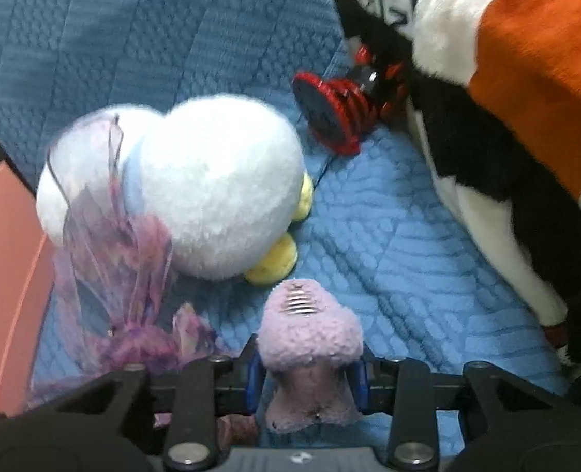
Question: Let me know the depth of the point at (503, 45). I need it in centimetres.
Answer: ~12.6 cm

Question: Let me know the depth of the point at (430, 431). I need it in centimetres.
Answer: ~6.2 cm

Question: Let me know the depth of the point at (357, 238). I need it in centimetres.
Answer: ~23.1 cm

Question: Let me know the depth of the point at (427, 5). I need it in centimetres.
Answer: ~16.9 cm

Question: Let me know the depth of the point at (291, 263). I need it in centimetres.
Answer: ~23.0 cm

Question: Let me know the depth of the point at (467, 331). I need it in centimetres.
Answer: ~16.6 cm

